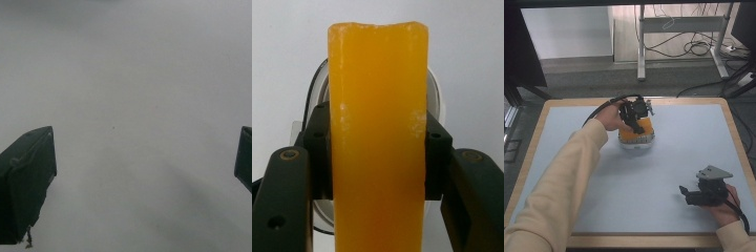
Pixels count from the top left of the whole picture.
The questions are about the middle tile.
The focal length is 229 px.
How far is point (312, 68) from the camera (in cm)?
20.9
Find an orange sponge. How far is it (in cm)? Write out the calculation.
Position in the image: (379, 130)
Edges: (331, 137), (424, 137)
Apparent size = 424 - 331 = 93 px
Real size ≈ 3.2 cm
Depth = focal length * real size / apparent size = 229 * 3.2 / 93 = 7.9 cm
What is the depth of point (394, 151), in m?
0.08
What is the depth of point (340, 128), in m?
0.08
